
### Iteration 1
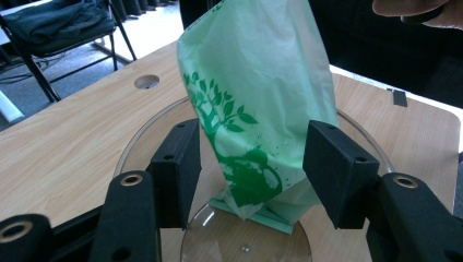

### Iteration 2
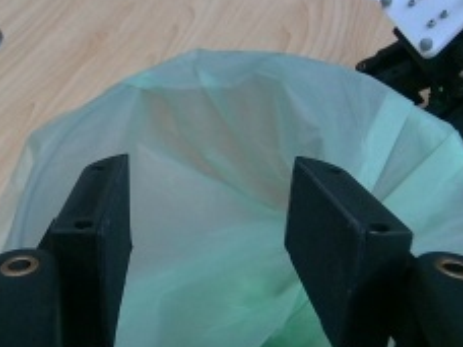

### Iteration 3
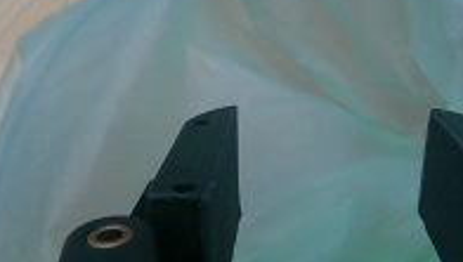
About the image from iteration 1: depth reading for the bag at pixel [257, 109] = 14cm.
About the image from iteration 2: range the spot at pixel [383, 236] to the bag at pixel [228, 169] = 12cm.
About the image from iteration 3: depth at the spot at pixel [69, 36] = 13cm.
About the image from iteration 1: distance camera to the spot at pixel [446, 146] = 35cm.
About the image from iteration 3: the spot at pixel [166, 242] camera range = 8cm.
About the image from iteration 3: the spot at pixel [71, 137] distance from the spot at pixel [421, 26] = 9cm.
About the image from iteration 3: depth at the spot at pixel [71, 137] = 12cm.
